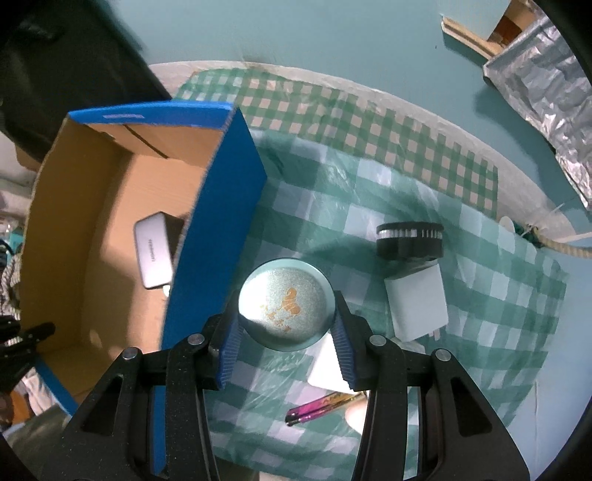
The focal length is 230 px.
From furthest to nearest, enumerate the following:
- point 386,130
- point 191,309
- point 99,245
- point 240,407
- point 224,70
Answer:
point 224,70
point 386,130
point 99,245
point 240,407
point 191,309

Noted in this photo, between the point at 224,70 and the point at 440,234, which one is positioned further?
the point at 224,70

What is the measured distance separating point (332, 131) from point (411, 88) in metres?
0.274

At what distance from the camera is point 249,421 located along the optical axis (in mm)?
190

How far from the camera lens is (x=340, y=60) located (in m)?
0.474

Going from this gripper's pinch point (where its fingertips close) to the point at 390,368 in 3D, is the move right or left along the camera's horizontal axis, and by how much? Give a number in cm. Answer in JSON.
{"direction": "right", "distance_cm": 3.1}

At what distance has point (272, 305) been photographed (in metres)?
0.094

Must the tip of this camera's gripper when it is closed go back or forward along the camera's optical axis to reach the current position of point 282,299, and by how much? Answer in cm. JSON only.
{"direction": "back", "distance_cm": 3.5}

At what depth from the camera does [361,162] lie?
0.698 ft

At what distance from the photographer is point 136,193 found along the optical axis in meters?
0.231

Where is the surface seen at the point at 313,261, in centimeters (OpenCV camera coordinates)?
(2.5, 2.0, 20.7)

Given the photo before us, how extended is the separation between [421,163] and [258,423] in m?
0.698

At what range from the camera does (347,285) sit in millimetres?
202

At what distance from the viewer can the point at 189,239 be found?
105 mm

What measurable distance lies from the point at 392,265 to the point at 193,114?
0.206 meters

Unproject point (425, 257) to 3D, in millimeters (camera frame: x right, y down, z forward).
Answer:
(103, 14, 148)

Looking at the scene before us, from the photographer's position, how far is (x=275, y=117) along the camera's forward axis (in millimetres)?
610

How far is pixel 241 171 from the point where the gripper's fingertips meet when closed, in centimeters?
8.8

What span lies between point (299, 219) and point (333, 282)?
0.067 meters

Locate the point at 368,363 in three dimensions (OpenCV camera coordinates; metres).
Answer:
(0.027, 0.042, 0.065)

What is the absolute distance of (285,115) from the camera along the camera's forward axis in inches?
23.78

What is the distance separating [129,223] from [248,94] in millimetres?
601

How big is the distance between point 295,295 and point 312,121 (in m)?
0.600

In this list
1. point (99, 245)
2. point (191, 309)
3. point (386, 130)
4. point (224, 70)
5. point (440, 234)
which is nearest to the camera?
point (191, 309)

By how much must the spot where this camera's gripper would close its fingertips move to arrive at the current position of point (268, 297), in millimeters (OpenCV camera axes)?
(-9, -12, -34)

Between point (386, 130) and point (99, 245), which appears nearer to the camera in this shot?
point (99, 245)

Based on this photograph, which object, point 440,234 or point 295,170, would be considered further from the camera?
point 295,170
